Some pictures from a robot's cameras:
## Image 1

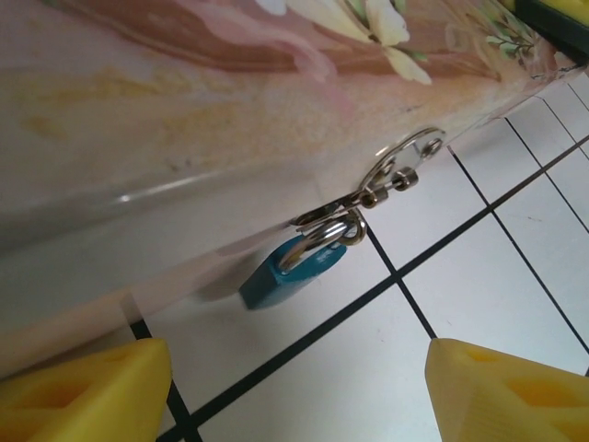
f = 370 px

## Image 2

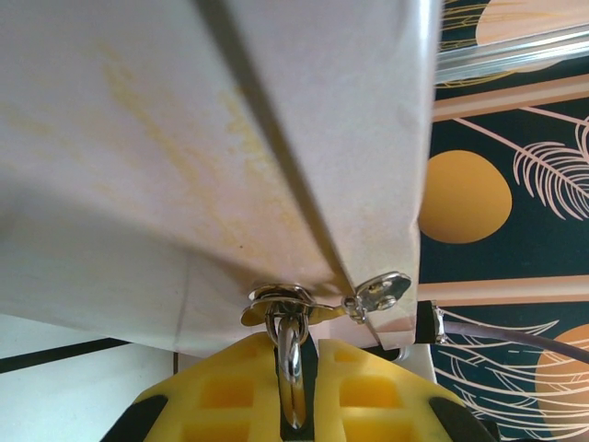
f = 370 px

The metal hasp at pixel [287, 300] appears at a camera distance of 7.7 cm.
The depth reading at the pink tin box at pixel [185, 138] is 4.2 cm.
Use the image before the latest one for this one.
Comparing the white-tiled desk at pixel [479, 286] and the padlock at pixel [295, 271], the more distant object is the white-tiled desk.
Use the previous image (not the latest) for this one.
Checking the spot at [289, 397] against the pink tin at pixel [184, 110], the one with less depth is the pink tin at pixel [184, 110].
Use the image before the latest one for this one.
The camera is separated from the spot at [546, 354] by 18.3 cm.
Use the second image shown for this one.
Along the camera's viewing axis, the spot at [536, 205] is 63.2 cm out.
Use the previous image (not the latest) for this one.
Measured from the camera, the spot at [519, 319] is 18.5 cm away.
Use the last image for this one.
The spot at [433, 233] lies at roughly 67.4 cm from the camera.
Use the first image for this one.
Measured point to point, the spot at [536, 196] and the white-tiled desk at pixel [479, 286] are 11.6 cm apart.
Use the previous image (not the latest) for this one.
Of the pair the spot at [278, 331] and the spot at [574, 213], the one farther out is the spot at [574, 213].
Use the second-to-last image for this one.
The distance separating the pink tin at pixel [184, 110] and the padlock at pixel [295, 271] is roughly 6.3 cm.
